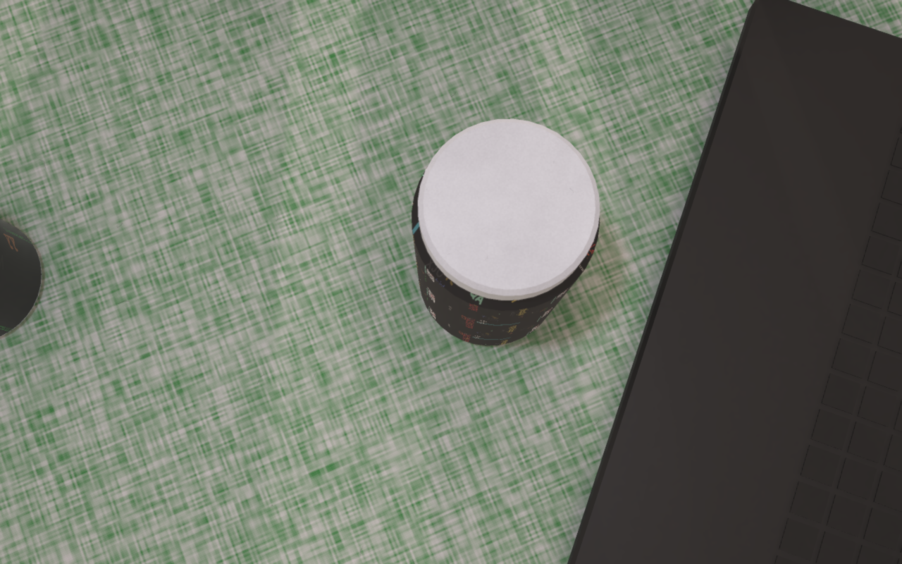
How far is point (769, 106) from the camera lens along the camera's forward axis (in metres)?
0.508

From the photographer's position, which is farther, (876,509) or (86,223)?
(86,223)

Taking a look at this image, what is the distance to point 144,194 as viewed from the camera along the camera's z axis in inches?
20.00

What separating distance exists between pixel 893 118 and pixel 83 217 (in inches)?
17.11

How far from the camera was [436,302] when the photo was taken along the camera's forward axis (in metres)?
0.423

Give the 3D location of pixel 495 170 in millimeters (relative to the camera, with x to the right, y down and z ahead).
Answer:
(16, -41, 354)

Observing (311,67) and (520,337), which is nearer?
(520,337)

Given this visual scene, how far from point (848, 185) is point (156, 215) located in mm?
366

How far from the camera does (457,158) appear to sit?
355 millimetres

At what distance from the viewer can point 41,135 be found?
51.3 cm

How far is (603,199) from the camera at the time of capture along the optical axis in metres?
0.510

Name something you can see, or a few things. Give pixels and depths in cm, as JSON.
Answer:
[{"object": "jar", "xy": [502, 229], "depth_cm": 35.0}]

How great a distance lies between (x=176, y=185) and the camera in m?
0.509

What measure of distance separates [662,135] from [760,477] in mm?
187

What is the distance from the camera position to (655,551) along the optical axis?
1.534ft

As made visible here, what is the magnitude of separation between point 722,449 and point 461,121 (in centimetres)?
21.9

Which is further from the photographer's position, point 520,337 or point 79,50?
point 79,50

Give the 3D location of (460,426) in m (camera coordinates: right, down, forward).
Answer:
(0.005, 0.074, 0.489)
